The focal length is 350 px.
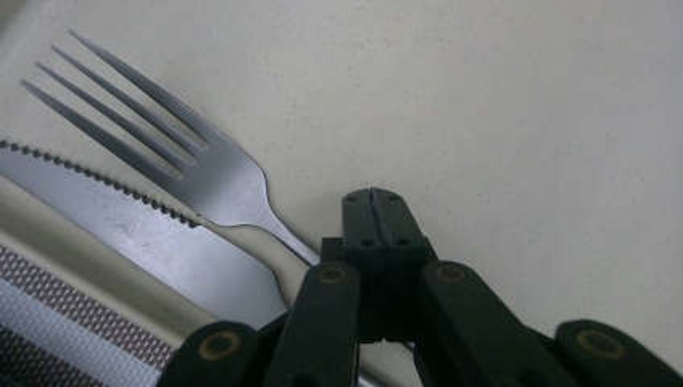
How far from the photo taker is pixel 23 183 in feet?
0.34

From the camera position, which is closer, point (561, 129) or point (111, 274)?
point (111, 274)

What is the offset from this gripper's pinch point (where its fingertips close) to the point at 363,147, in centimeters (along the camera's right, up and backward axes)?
(-0.2, 2.3, -0.1)

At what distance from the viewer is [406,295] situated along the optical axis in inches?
3.05

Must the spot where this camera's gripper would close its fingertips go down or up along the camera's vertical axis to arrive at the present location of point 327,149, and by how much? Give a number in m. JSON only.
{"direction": "up", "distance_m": 0.022}

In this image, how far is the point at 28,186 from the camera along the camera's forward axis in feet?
0.34

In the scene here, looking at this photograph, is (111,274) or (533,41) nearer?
(111,274)

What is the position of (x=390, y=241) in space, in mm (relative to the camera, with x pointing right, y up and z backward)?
(11, -10, -76)

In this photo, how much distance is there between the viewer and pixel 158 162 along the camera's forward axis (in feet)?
0.35

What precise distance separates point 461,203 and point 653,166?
0.235ft

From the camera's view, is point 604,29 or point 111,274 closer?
point 111,274

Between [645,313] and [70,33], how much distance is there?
8.26 inches

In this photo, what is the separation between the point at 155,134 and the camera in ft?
0.35

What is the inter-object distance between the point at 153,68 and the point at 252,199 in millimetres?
51

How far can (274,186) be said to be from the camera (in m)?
0.11

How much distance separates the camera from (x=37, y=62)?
10.5 cm

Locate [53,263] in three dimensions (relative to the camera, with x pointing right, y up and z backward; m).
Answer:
(-0.079, -0.019, -0.095)

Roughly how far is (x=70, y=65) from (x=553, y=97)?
0.518ft

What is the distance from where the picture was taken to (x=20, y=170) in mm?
103

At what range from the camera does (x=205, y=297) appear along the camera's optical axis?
4.19 inches

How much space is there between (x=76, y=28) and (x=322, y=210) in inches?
3.73

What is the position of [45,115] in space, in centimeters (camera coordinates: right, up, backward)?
(-9.0, 2.4, -10.5)

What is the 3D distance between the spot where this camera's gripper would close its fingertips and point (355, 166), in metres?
0.02

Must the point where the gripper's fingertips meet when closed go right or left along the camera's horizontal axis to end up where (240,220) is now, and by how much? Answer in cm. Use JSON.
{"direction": "left", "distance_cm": 4.1}

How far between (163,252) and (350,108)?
74mm
